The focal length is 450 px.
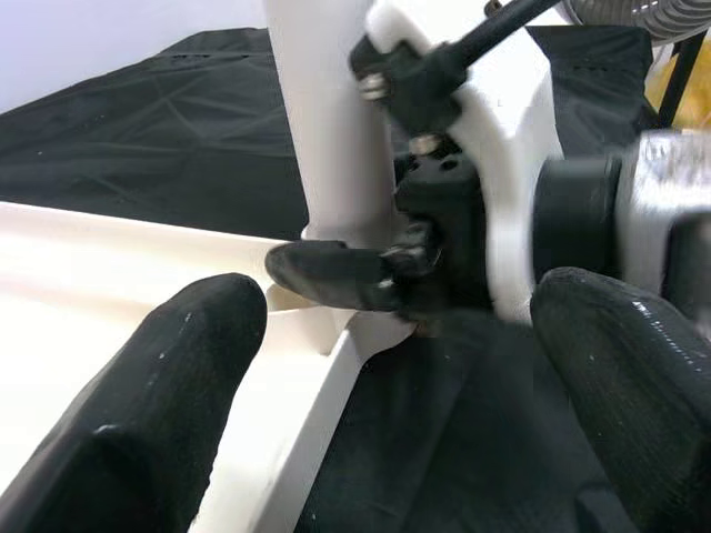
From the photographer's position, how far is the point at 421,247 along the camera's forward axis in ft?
0.420

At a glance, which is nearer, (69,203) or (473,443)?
(473,443)

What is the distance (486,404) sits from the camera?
17.9 cm

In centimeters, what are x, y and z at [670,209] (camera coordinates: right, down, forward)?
(6.8, -1.2, 9.9)

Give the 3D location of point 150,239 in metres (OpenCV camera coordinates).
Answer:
(-0.101, -0.012, 0.216)

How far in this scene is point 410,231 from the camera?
5.36 inches

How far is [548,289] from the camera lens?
0.092 meters

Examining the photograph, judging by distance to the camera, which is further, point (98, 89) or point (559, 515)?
point (98, 89)

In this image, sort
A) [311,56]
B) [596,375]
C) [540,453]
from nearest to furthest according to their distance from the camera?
1. [596,375]
2. [311,56]
3. [540,453]

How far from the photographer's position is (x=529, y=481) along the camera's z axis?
156mm

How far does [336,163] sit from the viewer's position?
5.86 inches

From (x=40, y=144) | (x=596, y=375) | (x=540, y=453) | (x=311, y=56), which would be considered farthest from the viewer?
(x=40, y=144)

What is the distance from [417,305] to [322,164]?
2.21 inches

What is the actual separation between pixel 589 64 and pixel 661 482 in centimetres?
46.6

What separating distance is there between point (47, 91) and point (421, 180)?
52.3cm

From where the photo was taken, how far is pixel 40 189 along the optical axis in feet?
1.160

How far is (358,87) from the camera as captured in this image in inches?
5.07

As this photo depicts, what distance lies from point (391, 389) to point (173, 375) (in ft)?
0.434

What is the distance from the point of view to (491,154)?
0.370 ft

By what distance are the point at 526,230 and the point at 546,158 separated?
28mm

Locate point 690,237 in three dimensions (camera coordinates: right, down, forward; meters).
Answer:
(0.071, -0.006, 0.097)

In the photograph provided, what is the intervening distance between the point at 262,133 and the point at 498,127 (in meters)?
0.302
